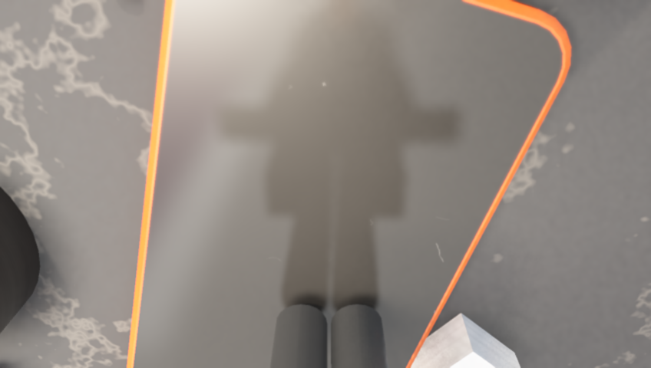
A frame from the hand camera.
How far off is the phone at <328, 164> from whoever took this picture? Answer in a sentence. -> It's about 0.093 meters away.
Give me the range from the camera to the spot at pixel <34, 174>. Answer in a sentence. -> The spot at pixel <34, 174> sits about 0.105 meters away.
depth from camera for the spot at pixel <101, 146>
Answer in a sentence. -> I'd say 0.102 meters.
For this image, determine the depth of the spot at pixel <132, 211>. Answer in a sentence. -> It's roughly 0.109 meters from the lens.
